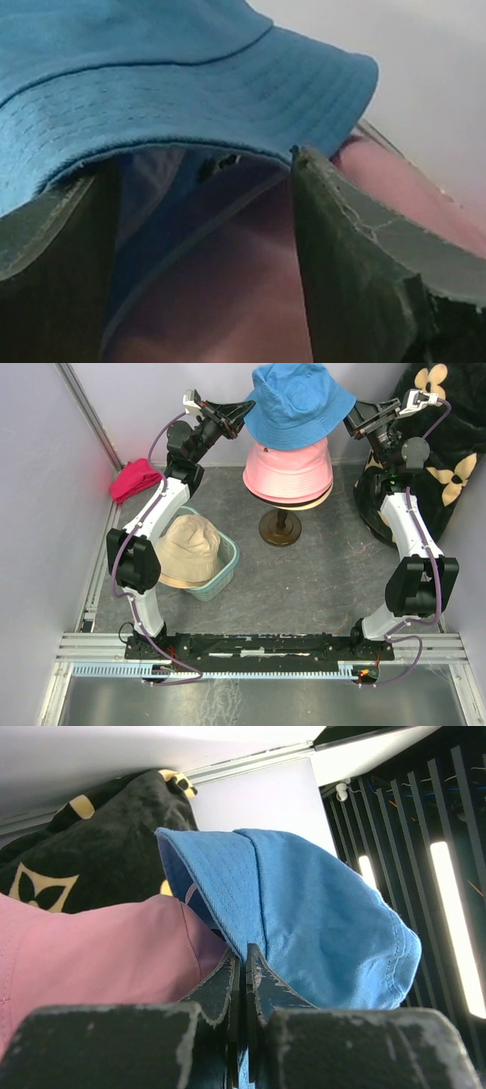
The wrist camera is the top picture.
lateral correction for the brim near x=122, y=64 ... left
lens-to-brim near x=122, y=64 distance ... 0.182 m
